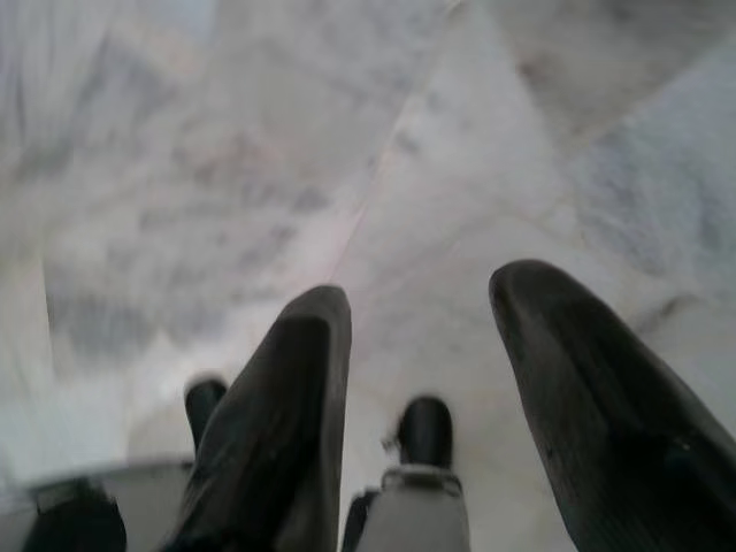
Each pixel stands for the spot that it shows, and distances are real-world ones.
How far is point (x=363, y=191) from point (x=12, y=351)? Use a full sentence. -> Measured point to point, point (x=363, y=191) and point (x=12, y=351) are 0.614 m apart.
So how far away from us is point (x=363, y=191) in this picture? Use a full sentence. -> Seen from the camera, point (x=363, y=191) lies at a depth of 0.662 m.
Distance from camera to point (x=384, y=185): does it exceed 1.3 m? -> No
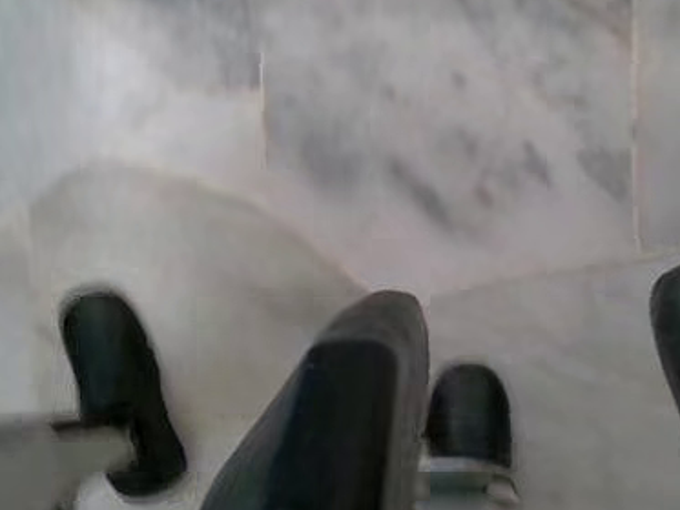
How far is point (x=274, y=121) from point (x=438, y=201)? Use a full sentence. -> Measured point to point, point (x=274, y=121) and point (x=438, y=201) are 0.157 m apart.
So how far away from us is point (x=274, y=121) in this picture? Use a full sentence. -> Seen from the camera, point (x=274, y=121) lies at a depth of 0.641 m.
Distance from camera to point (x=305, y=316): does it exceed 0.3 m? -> Yes
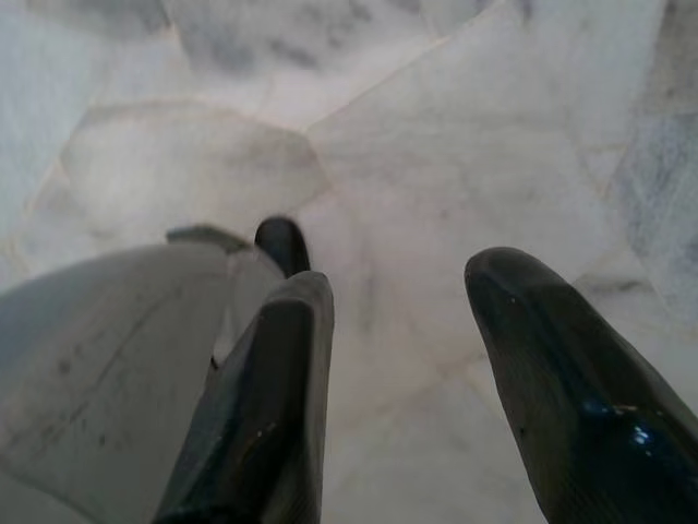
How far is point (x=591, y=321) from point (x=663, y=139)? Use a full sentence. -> Measured point to point, point (x=591, y=321) and point (x=663, y=139) are 0.693 m apart.
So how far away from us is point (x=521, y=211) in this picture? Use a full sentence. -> Seen from the camera, point (x=521, y=211) lies at a depth of 0.615 m.
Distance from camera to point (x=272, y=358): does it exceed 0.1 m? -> No
